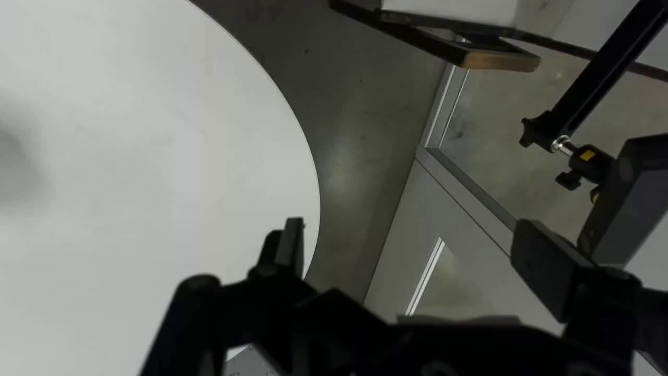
Could you estimate how far the point at (501, 289) is from the camera in feet? Number only.
Answer:
3.5
Could you estimate how far the point at (385, 204) is from the camera in feet? Number only.
Answer:
5.1
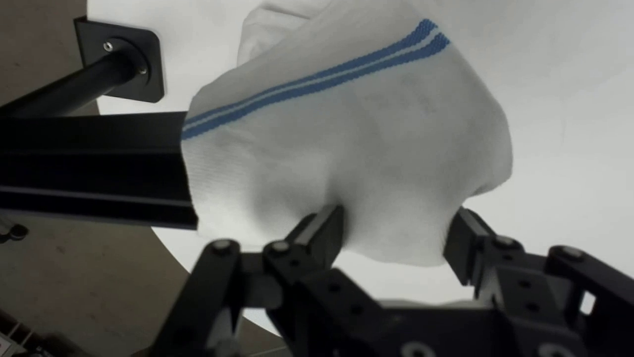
Could you estimate how far the point at (55, 317) is from the camera in feet? Number only.
Answer:
6.7
Could you estimate how far the white cloth at pixel (366, 144) is from the camera in feet? Number only.
Answer:
0.5
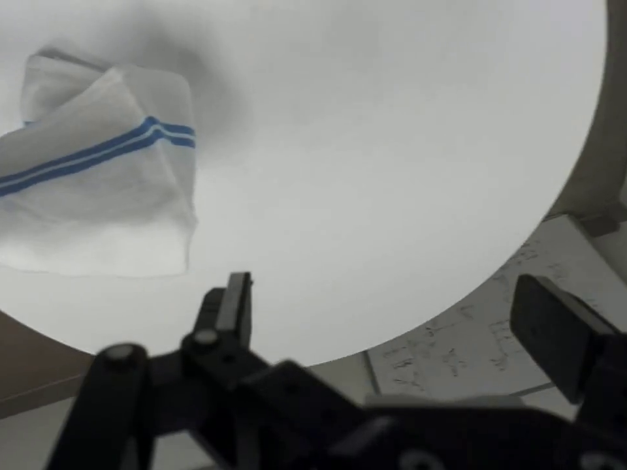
Could you estimate how far the whiteboard at pixel (445, 345) is from the camera in feet? Number only.
Answer:
5.2
Could you estimate how far the table at pixel (361, 195) is from the camera in feet? Number only.
Answer:
2.2
